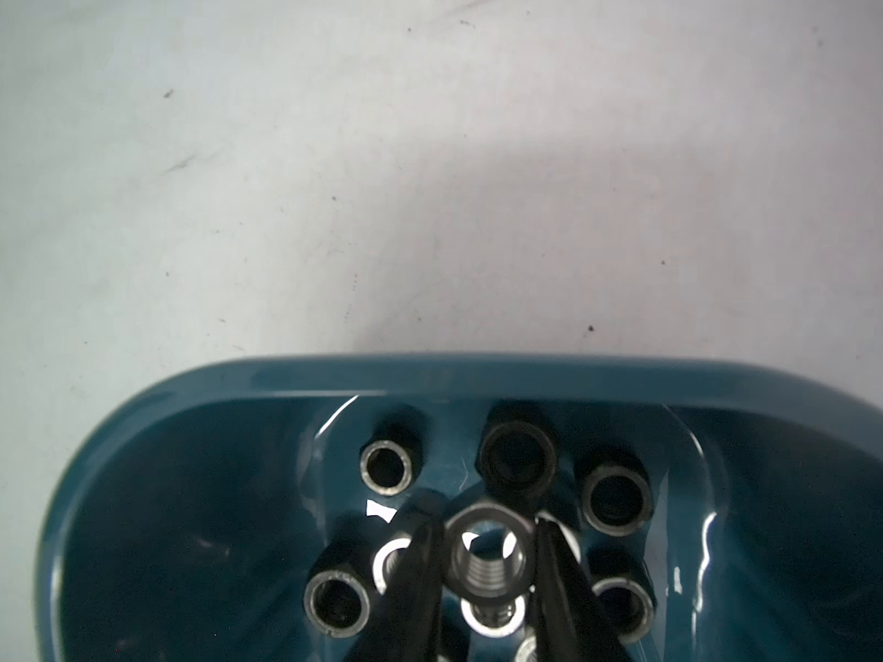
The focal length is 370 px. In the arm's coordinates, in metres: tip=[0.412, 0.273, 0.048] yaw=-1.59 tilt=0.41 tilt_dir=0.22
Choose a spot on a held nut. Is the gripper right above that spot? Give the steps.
Held nut: at (488, 554)
Spot straight below the gripper: (496, 542)
Offset right in the image ≈ -0.002 m
Offset up in the image ≈ -0.005 m
Image right, in the arm's axes = (cos(yaw), sin(yaw)) = (cos(-1.59), sin(-1.59)) = (-0.019, -1.000)
Image up, in the arm's axes = (-sin(yaw), cos(yaw)) = (1.000, -0.019)
Move = offset right * image right + offset up * image up = -0.002 * (-0.019, -1.000) + (-0.005) * (1.000, -0.019) = (-0.005, 0.002) m
New position = tip + move = (0.412, 0.273) + (-0.005, 0.002) = (0.407, 0.275) m
Distance to move = sqrt((-0.005)^2 + 0.002^2) = 0.005 m
Lined up (within 0.02 m)? 0.005 < 0.02, so yes
